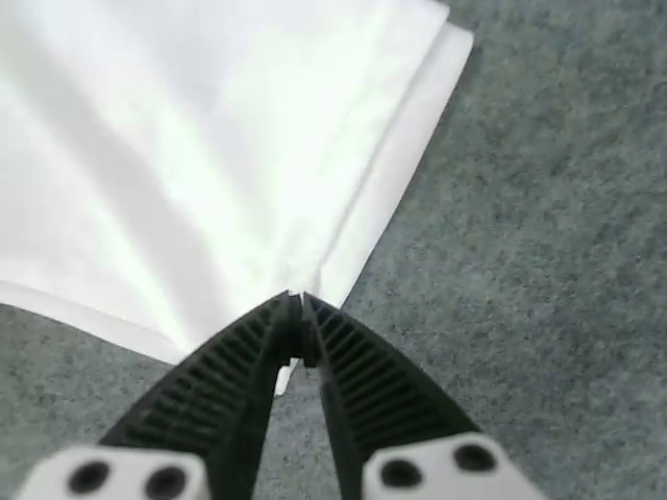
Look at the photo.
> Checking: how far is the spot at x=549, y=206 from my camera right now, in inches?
6.3 inches
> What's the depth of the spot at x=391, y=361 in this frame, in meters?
0.100 meters
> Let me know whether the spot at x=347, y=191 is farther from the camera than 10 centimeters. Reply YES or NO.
YES
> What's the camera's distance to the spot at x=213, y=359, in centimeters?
10.0 centimeters
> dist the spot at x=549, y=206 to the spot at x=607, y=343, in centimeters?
6.2 centimeters
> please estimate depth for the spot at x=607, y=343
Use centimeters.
17.8 centimeters
